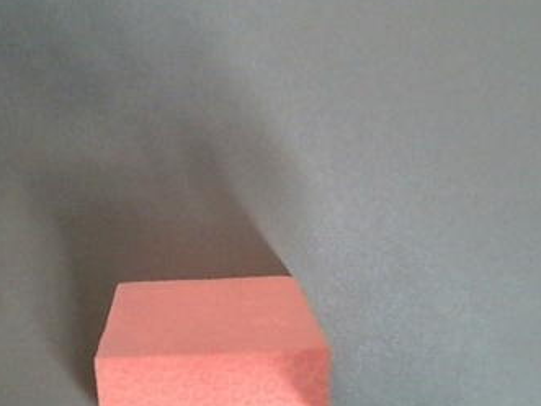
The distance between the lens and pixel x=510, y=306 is 0.230 metres.
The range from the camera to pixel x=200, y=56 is 0.199 metres.
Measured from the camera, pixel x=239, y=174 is 0.208 metres away.
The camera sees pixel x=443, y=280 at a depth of 0.224 metres.
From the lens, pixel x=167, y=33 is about 0.196 metres away.
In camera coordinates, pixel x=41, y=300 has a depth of 0.208 metres.
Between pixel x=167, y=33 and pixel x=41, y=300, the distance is 0.097 metres.
